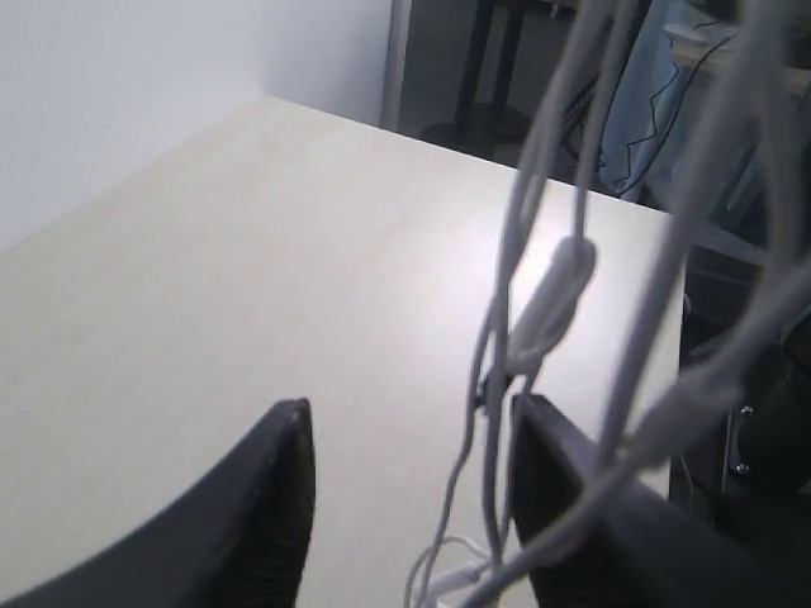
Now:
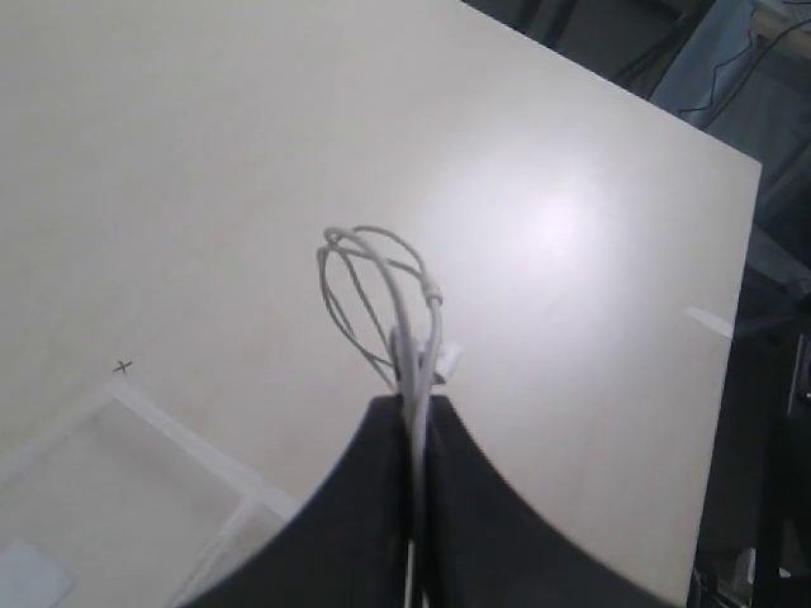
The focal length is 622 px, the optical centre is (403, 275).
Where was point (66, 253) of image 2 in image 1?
[108, 509]
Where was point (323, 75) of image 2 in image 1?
[286, 259]
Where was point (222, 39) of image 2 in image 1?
[197, 252]
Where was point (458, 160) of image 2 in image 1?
[412, 309]
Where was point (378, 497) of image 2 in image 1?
on the gripper
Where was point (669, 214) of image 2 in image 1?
[606, 305]
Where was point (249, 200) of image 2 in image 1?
[243, 409]
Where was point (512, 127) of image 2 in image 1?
[456, 258]
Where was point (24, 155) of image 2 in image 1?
[59, 424]
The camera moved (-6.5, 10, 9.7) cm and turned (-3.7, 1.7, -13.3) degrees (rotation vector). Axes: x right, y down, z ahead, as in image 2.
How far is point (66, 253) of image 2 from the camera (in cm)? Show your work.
Match in image 1: (108, 509)
Lens distortion: small
With the camera's turn undone = (108, 509) rotated by (3.7, -1.7, 13.3) degrees = (49, 392)
Disparity in y = 392 - 253 = 139 px
Pixels from centre = 392 - 275 = 117 px
Depth = (focal length * move down - pixels from centre * move ahead) / disparity = (622 * 10 - 117 * 9.7) / 139 = (6220 - 1134.9) / 139 = 5085.1 / 139 = 36.6 cm
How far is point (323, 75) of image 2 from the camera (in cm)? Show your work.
Match in image 1: (286, 259)
Lens distortion: small
With the camera's turn undone = (286, 259) rotated by (3.7, -1.7, 13.3) degrees = (278, 190)
Disparity in y = 190 - 75 = 115 px
Pixels from centre = 190 - 275 = -85 px
Depth = (focal length * move down - pixels from centre * move ahead) / disparity = (622 * 10 - (-85) * 9.7) / 115 = (6220 - (-824.5)) / 115 = 7044.5 / 115 = 61.3 cm
